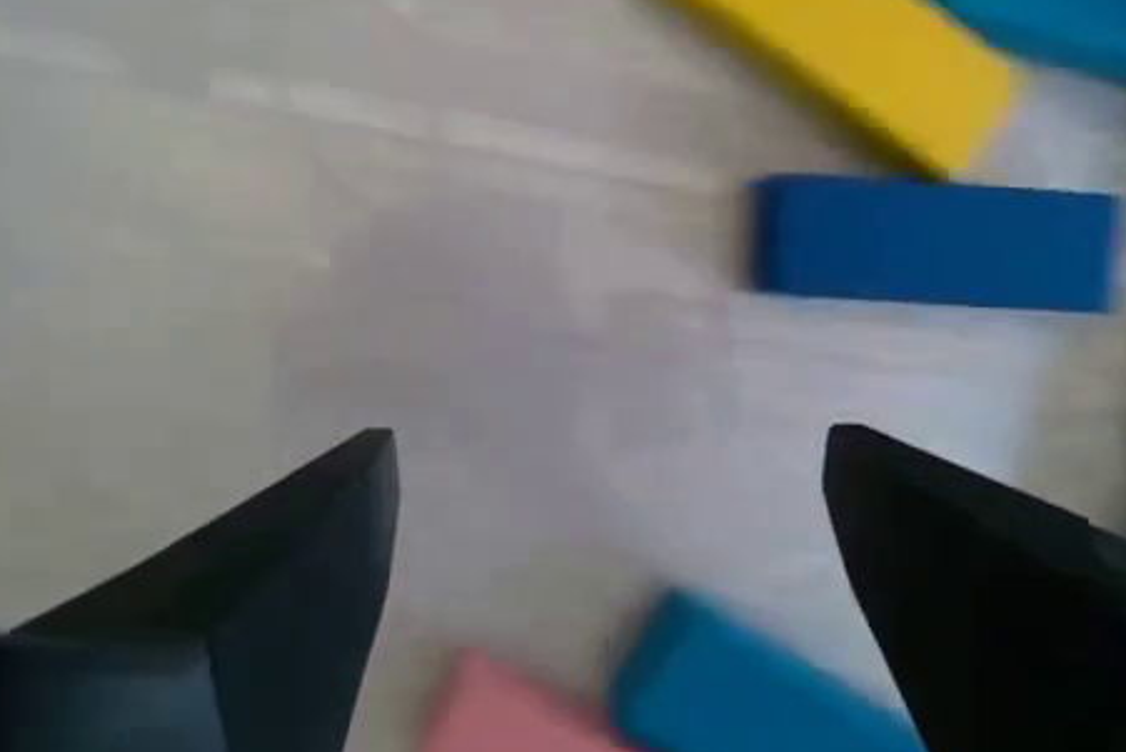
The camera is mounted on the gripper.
Q: Tell me the width of the blue block at (860,238) in the real world.
A: 0.9 inches.
Q: What's the distance to the blue block at (860,238) from the camera position?
A: 6.4 inches.
Q: Guess the length of the blue block at (860,238).
A: 2.9 inches.
